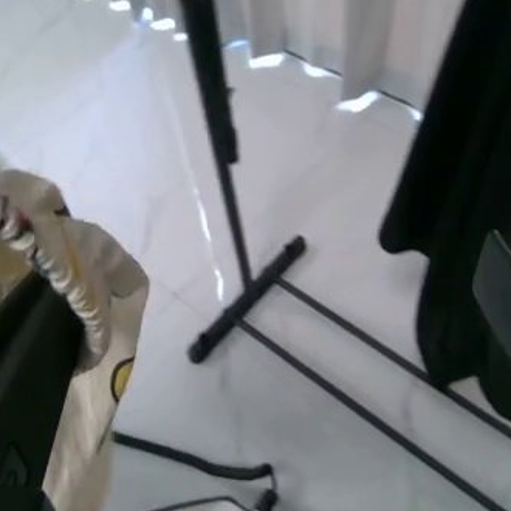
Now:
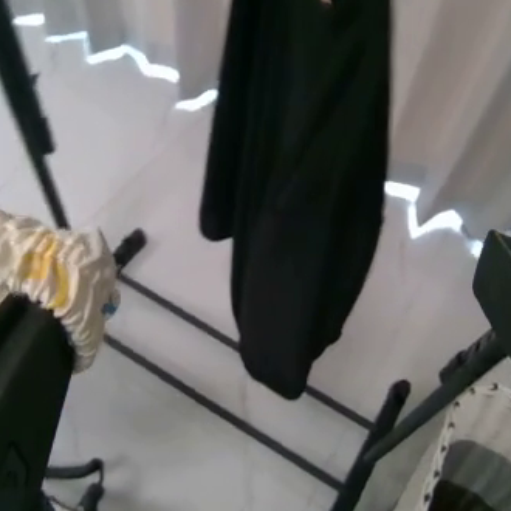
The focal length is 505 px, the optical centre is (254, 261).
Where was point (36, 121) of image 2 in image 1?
[227, 132]
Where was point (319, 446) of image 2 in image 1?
[495, 477]
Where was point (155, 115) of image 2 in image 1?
[316, 116]
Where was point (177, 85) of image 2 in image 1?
[340, 86]
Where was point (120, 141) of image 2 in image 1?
[281, 146]
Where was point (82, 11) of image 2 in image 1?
[248, 18]
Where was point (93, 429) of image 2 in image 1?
[257, 432]
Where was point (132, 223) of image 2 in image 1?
[292, 229]
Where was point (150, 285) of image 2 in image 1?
[313, 293]
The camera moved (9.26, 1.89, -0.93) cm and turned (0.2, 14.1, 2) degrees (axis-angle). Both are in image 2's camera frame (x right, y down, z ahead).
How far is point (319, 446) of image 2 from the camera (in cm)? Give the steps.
Same point in image 1: (495, 477)
Lens distortion: small
Corrected for the turn = (495, 477) rotated by (-0.2, -14.1, -2) degrees = (363, 456)
Parallax in x = 363 − 319 = 44 px
Pixels from centre = 363 − 254 = 109 px
Depth = (focal length × move right − pixels from centre × move ahead) ÷ parallax = (505 × 9.26 − 109 × (-0.93)) ÷ 44 = (4676.3 − (-101.37)) ÷ 44 = 4777.67 ÷ 44 = 108.6 cm
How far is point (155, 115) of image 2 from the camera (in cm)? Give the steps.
Same point in image 1: (316, 116)
Lens distortion: small
Corrected for the turn = (316, 116) rotated by (-0.2, -14.1, -2) degrees = (186, 118)
Parallax in x = 186 − 155 = 31 px
Pixels from centre = 186 − 254 = -68 px
Depth = (focal length × move right − pixels from centre × move ahead) ÷ parallax = (505 × 9.26 − (-68) × (-0.93)) ÷ 31 = (4676.3 − 63.24) ÷ 31 = 4613.06 ÷ 31 = 148.8 cm
